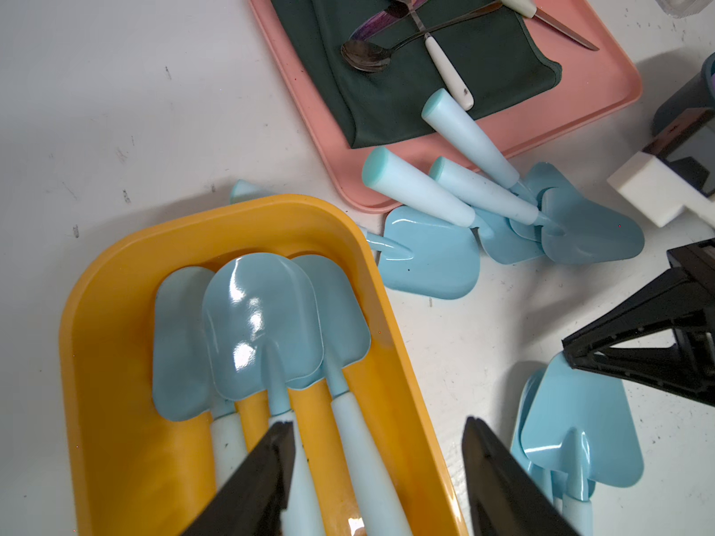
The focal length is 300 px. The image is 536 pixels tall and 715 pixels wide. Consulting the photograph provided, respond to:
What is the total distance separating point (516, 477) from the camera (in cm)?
6.8

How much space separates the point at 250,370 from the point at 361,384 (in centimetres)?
7.8

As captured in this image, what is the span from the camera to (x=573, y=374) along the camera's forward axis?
21.2 centimetres

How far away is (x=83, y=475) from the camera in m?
0.147

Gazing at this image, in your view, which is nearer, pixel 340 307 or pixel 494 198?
pixel 340 307

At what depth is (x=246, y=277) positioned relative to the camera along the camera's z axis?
0.640ft

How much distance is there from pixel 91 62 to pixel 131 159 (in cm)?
10.0

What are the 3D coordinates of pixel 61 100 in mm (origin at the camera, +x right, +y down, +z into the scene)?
(-244, -130, 265)

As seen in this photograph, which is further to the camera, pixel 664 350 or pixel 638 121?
pixel 638 121

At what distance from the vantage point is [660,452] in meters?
0.234

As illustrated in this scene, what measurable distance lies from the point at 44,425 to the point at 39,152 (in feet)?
0.623

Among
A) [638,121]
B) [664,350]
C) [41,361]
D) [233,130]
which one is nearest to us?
[664,350]

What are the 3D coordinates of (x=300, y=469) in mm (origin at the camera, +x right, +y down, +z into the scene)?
(-34, 114, 188)

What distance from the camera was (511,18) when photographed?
0.330 meters

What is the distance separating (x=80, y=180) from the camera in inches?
9.82

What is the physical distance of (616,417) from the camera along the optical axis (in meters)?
0.204

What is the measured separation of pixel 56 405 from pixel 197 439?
0.092 m

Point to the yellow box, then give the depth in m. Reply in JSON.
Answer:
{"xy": [95, 287], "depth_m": 0.171}
